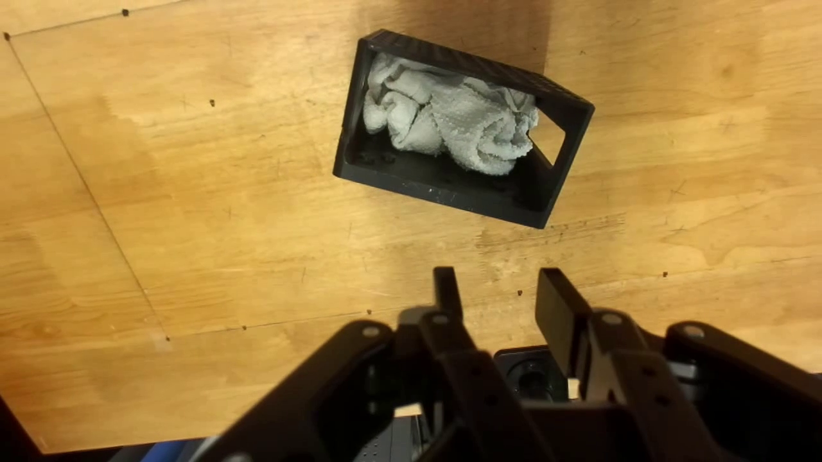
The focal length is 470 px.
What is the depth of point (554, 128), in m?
0.399
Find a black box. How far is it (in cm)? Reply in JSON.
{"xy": [512, 197], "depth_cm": 29.6}
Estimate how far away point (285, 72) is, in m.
0.384
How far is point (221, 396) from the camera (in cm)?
54.2
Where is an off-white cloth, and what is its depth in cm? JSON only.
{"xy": [449, 113], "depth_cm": 31.3}
